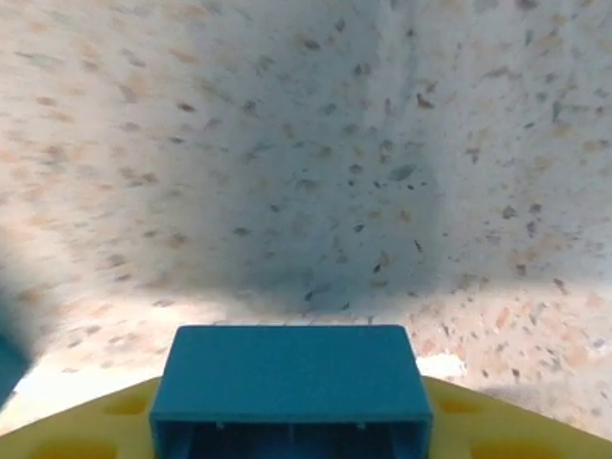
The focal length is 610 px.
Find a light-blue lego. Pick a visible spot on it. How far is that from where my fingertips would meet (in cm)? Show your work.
Where the fingertips would meet: pixel (292, 408), depth ≈ 9.3 cm
Light-blue lego: pixel (289, 431), depth ≈ 7.5 cm
Forward = object depth − fingertip depth = 7.5 − 9.3 = -1.8 cm
Right of the fingertips ≈ -0.1 cm
Down from the fingertips ≈ -0.4 cm
Total distance = √(forward² + right² + down²) = √((-1.8)² + (-0.1)² + (-0.4)²) = 1.8 cm
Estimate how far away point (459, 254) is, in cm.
11.0
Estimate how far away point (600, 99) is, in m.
0.102
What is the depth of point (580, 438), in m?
0.069
